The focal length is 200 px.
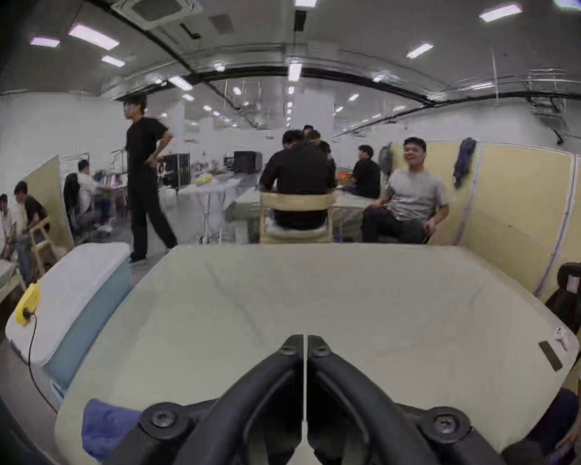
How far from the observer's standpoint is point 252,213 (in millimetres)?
2061

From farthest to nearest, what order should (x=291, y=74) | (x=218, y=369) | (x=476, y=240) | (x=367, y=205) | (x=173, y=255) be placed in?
(x=291, y=74), (x=367, y=205), (x=476, y=240), (x=173, y=255), (x=218, y=369)

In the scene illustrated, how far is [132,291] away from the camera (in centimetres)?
64.6

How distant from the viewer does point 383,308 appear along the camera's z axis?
61.8cm

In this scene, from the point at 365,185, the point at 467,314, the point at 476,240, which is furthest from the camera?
the point at 365,185

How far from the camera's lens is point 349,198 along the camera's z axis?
2.520 meters

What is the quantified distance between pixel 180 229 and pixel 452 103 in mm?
8070

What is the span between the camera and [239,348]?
0.477 m

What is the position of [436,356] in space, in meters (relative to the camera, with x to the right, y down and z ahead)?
(0.407, 0.348, 0.400)

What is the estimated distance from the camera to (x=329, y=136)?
6.133 m

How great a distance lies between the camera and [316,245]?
3.637 feet

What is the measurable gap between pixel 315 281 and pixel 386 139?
135.31 inches

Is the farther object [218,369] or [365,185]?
[365,185]

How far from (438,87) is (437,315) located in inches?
348.00

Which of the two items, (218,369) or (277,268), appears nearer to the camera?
(218,369)

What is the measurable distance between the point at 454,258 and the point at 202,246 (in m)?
1.490

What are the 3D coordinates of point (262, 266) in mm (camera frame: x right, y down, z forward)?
(-124, 149, 883)

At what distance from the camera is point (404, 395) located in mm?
316

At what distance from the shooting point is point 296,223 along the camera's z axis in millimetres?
1436

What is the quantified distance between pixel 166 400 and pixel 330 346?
1.469ft

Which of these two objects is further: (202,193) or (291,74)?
(291,74)

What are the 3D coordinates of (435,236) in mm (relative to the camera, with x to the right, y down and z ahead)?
(1609, 22, 1883)

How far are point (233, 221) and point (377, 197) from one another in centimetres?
197.9
